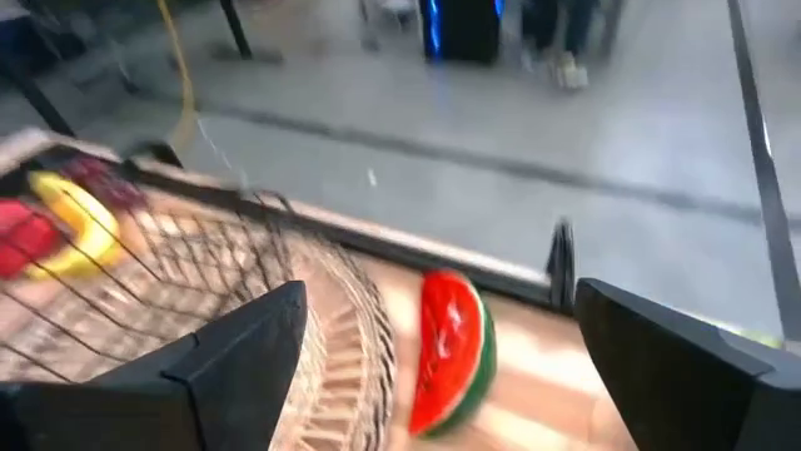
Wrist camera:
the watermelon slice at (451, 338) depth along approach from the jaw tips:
18 centimetres
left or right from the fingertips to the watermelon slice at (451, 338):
Right
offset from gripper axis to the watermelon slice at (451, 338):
Right by 2 centimetres; down by 14 centimetres
